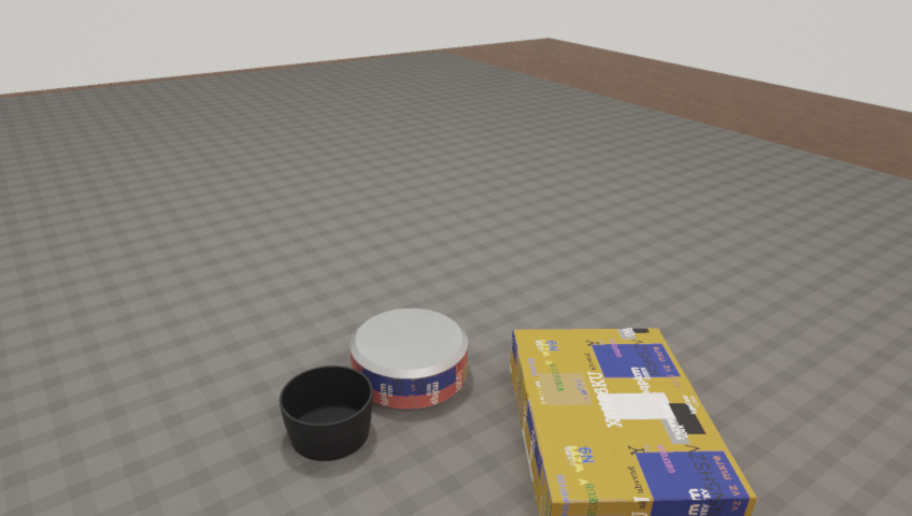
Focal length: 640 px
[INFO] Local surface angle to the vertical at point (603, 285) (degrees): 90 degrees
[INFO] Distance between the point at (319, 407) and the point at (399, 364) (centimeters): 6 centimeters
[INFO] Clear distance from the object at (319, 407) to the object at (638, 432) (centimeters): 10 centimeters
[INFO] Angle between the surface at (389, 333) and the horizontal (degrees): 0 degrees
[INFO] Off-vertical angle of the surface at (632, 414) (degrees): 90 degrees
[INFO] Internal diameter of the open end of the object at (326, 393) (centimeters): 6 centimeters
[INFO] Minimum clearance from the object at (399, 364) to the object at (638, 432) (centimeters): 3 centimeters
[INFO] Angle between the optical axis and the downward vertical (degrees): 62 degrees
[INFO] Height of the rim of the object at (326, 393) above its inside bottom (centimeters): 3 centimeters
